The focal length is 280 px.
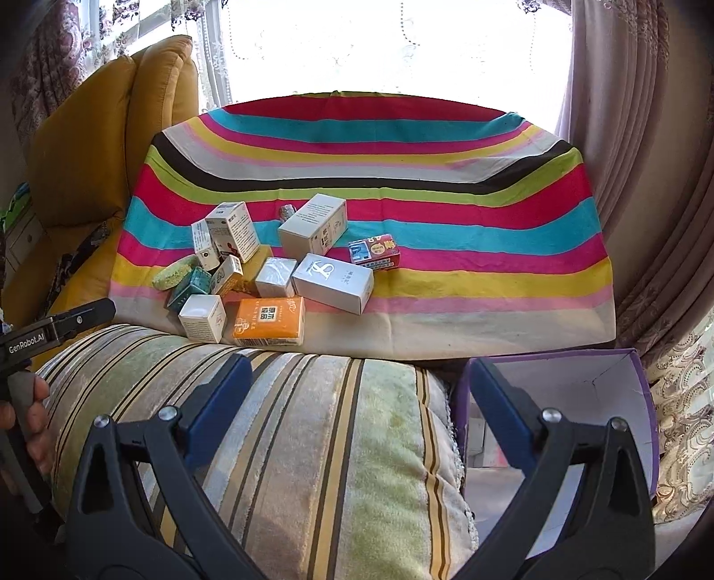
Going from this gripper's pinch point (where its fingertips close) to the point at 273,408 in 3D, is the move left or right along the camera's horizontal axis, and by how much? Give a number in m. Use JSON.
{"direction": "left", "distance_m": 0.062}

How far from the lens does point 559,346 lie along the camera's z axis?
269 millimetres

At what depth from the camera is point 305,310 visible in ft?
0.999

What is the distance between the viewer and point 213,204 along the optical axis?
0.478m

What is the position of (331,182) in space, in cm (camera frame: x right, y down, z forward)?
(-5.9, -18.7, 51.7)

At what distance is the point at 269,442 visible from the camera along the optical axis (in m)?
0.141

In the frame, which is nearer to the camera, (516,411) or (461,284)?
(516,411)

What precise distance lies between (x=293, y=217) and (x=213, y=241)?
109 mm

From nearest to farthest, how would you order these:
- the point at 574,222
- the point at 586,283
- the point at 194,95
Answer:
1. the point at 586,283
2. the point at 574,222
3. the point at 194,95

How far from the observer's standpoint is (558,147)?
1.284 ft

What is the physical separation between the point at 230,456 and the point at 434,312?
256mm

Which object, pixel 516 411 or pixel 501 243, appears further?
pixel 501 243

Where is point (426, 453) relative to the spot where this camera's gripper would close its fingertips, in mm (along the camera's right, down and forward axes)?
(44, 85, 29)

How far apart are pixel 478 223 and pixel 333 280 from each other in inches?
10.96

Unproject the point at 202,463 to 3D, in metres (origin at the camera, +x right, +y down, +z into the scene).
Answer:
(-0.049, 0.057, 0.059)

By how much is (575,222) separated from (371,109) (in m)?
0.530

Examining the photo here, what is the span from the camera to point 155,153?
38.7 cm

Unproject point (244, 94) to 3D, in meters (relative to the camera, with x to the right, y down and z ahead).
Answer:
(-0.351, -0.550, 0.635)

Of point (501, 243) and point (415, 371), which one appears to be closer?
point (415, 371)

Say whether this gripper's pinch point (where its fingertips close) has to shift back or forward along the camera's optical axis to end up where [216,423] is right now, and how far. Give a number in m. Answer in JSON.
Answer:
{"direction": "back", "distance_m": 0.056}

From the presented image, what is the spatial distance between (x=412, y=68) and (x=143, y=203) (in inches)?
26.98

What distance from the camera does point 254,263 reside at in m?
0.322

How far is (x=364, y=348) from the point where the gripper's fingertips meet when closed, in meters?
0.155

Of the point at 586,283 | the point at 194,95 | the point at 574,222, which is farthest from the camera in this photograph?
the point at 194,95

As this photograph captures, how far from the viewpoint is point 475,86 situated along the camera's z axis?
54.6 centimetres

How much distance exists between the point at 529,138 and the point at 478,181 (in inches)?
7.06

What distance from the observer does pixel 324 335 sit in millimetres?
291
